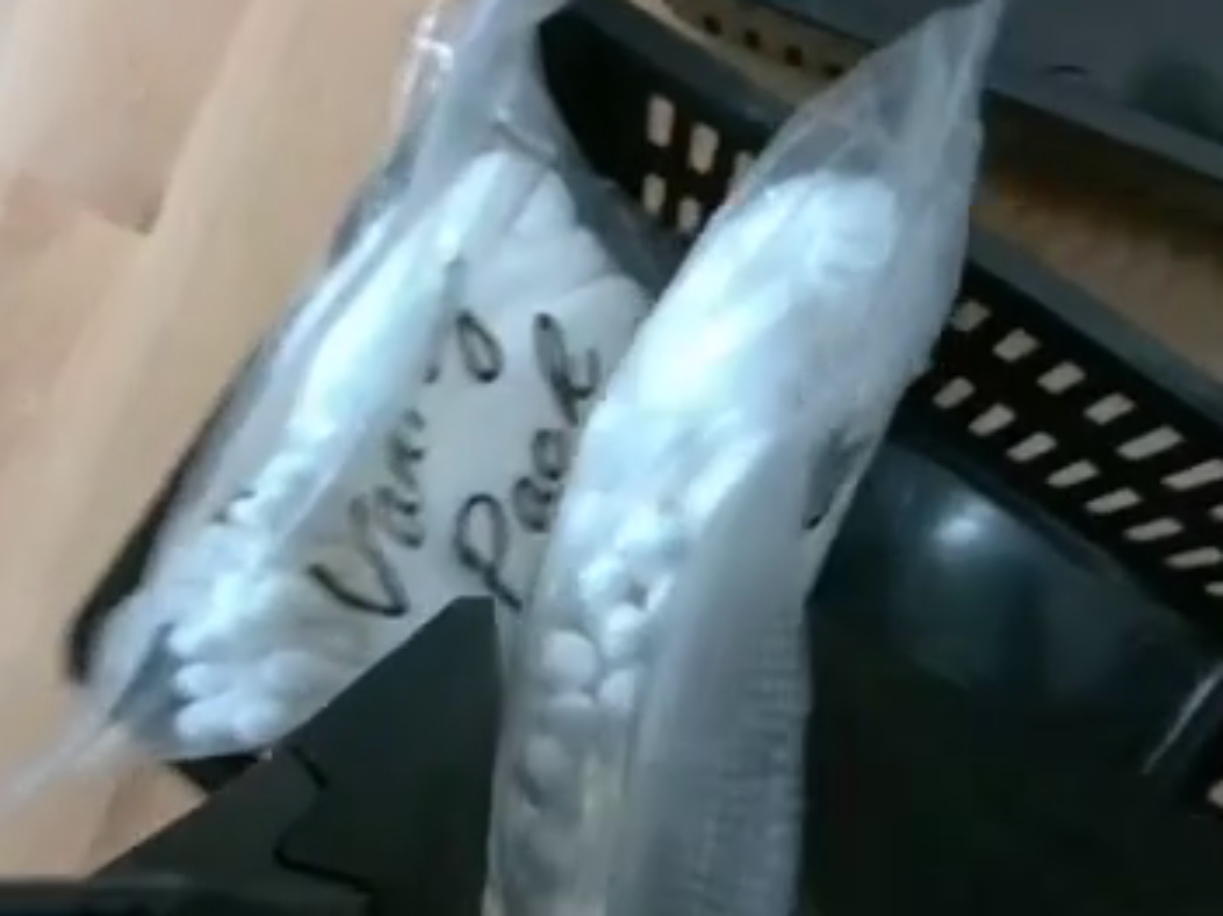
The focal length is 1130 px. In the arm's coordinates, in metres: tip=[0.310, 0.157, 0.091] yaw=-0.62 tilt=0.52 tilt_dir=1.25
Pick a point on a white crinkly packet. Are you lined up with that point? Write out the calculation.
White crinkly packet: at (670, 635)
Going straight down, the gripper lands at: (636, 649)
Offset right in the image ≈ 0.005 m
Offset up in the image ≈ 0.002 m
Image right, in the arm's axes = (cos(yaw), sin(yaw)) = (cos(-0.62), sin(-0.62)) = (0.814, -0.581)
Image up, in the arm's axes = (-sin(yaw), cos(yaw)) = (0.581, 0.814)
Move = offset right × image right + offset up × image up = 0.005 × (0.814, -0.581) + 0.002 × (0.581, 0.814) = (0.005, -0.001) m
Target = tip + move = (0.310, 0.157) + (0.005, -0.001) = (0.315, 0.156) m
Distance to move = √(0.005² + (-0.001)²) = 0.005 m
Lined up (within 0.02 m)? 0.005 < 0.02, so yes
